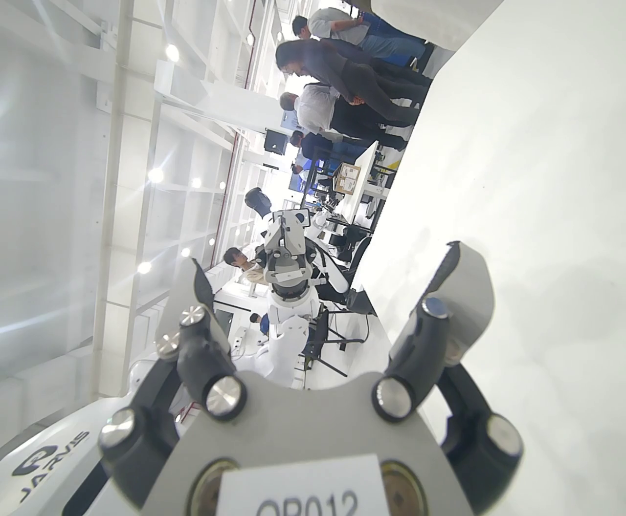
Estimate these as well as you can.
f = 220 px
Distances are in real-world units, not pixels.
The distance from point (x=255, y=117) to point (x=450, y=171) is 3.9 meters.
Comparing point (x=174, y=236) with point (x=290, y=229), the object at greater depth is point (x=174, y=236).
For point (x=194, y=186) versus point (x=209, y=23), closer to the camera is point (x=209, y=23).
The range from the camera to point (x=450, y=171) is 0.4 meters.
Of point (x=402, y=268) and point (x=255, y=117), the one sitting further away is point (x=255, y=117).
